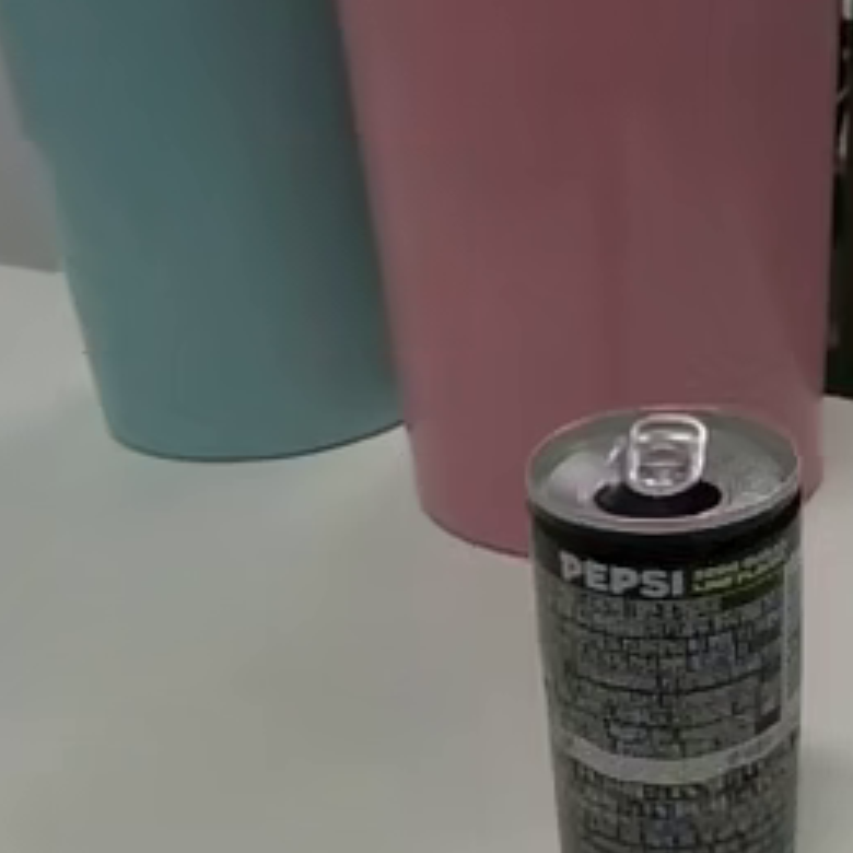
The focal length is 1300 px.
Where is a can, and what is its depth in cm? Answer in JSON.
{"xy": [670, 687], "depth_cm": 23.7}
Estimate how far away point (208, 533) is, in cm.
45.3
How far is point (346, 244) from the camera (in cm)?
48.1
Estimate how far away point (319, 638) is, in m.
0.39
